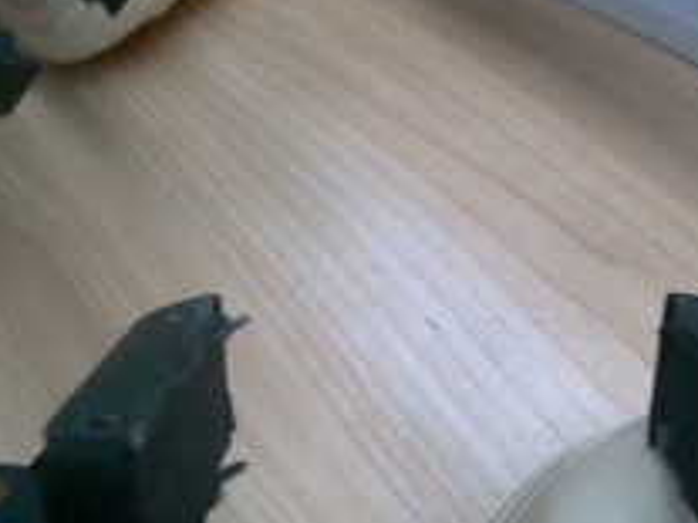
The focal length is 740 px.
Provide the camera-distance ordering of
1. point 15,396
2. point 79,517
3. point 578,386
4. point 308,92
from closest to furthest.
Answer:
point 79,517 → point 578,386 → point 15,396 → point 308,92

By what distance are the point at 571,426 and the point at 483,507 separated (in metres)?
0.029

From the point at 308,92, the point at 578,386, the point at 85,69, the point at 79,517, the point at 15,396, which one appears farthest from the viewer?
the point at 85,69

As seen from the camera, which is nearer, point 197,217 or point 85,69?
point 197,217

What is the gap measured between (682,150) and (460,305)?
80 mm

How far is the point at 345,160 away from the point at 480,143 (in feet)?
0.136

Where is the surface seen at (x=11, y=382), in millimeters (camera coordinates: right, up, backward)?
(-94, -34, -207)

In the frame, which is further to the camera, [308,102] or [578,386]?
[308,102]

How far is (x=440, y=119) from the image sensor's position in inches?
9.11

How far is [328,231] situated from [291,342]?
3.7 cm

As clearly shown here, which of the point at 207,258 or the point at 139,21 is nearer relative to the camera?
the point at 207,258

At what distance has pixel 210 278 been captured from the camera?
214 millimetres

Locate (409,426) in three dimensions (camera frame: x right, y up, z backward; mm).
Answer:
(15, -41, -178)

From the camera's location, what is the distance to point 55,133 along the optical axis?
26.1 centimetres

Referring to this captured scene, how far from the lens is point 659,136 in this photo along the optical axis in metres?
0.212

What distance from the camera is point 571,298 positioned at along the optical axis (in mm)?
188

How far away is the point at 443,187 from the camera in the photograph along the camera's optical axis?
0.217m

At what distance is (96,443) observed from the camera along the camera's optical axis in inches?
2.62

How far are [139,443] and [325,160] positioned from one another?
171mm

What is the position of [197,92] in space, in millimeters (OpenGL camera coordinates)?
(-52, 58, -259)

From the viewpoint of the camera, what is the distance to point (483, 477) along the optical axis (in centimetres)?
16.7

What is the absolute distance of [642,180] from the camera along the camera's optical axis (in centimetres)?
20.5

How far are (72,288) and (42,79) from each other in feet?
0.325
